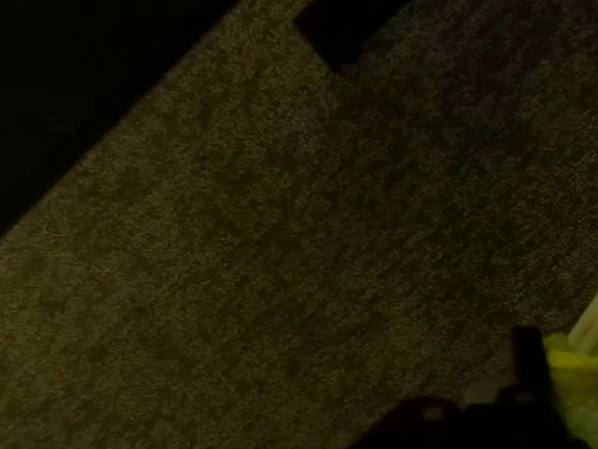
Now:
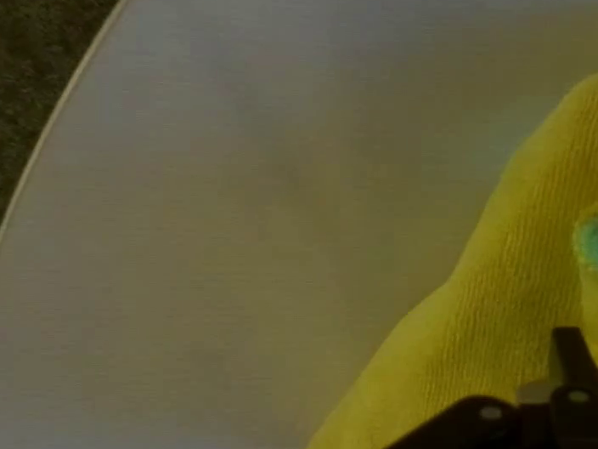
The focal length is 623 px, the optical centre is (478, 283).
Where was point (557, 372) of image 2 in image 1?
on the gripper
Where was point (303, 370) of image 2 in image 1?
out of view
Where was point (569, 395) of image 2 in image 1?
on the gripper
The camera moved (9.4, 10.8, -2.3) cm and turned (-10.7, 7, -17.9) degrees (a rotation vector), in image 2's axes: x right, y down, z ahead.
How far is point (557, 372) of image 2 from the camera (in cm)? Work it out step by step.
Match in image 1: it moves with the camera, so can't triangulate
Depth ≈ 14.4 cm
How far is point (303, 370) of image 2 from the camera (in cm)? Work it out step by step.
Match in image 1: out of view, so can't triangulate
Depth ≈ 28.2 cm
